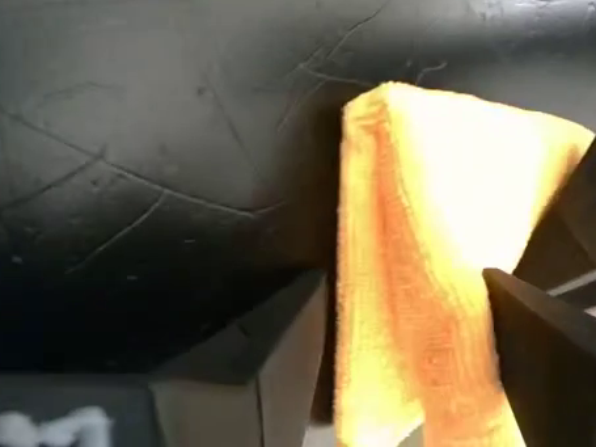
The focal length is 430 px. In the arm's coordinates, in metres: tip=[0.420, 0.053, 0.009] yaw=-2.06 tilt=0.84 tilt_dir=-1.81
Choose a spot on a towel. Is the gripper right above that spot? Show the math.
Towel: at (423, 211)
Where the gripper would land: (401, 285)
Error right in the picture ≈ -0.002 m
Error up in the picture ≈ 0.021 m
Picture right, in the arm's axes = (cos(yaw), sin(yaw)) = (cos(-2.06), sin(-2.06)) = (-0.470, -0.883)
Picture up, in the arm's axes = (-sin(yaw), cos(yaw)) = (0.883, -0.470)
Move = error right · picture right + error up · picture up = -0.002 · (-0.470, -0.883) + 0.021 · (0.883, -0.470) = (0.019, -0.008) m
New position = tip + move = (0.420, 0.053) + (0.019, -0.008) = (0.439, 0.045) m
Distance to move = √(0.019² + (-0.008)²) = 0.021 m
Lined up (within 0.02 m)? 0.021 ≥ 0.02, so no
